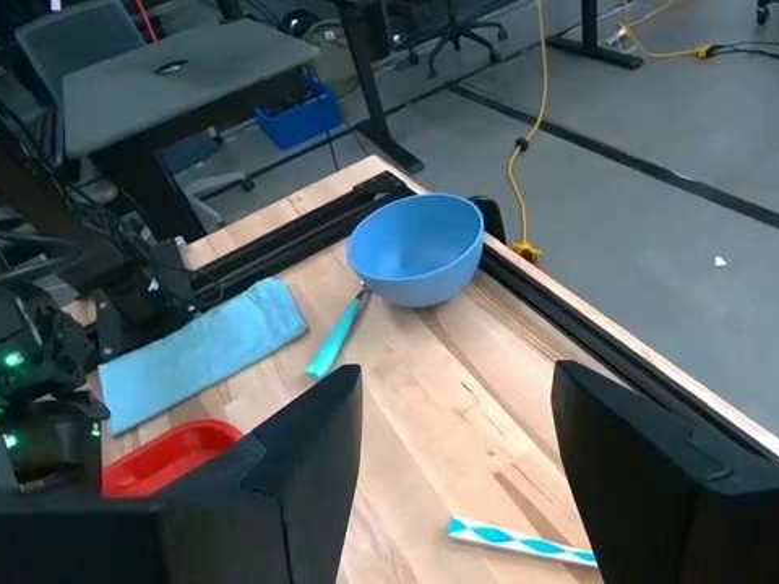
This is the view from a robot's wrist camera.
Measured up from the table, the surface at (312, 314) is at 0 millimetres.
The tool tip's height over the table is 311 millimetres.
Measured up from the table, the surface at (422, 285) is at 51 millimetres.
